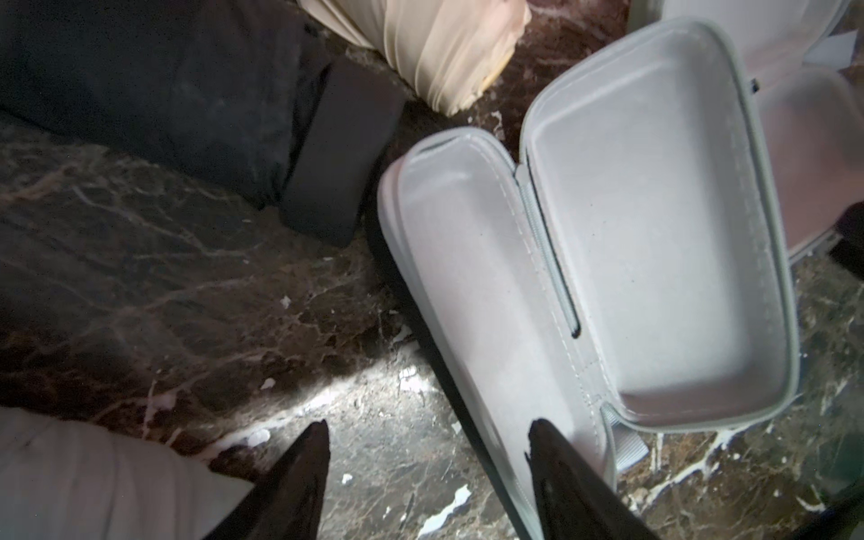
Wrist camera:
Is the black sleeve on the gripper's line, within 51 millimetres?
No

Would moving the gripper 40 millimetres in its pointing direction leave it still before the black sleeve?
No

